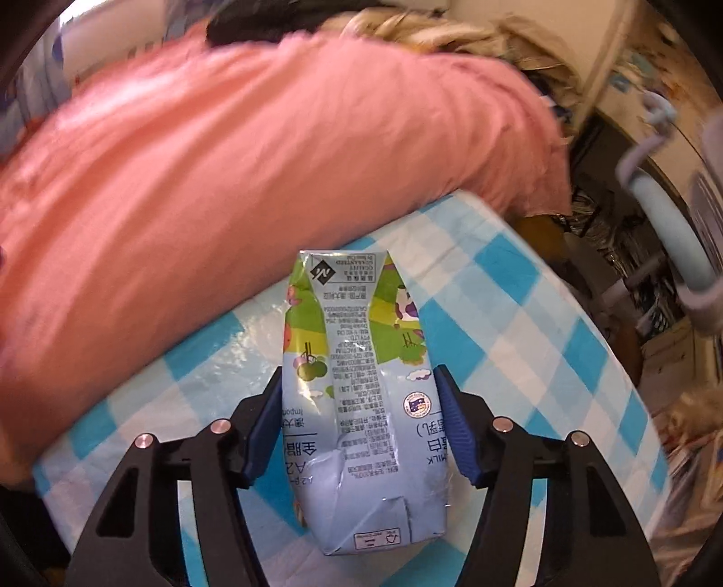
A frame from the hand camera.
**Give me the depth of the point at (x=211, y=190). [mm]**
About 148 mm

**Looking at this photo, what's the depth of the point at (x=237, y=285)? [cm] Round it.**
About 17 cm

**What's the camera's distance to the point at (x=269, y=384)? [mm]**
About 103 mm

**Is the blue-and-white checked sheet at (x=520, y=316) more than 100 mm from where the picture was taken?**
Yes

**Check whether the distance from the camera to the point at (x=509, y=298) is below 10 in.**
Yes

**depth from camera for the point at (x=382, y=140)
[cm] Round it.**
About 21 cm

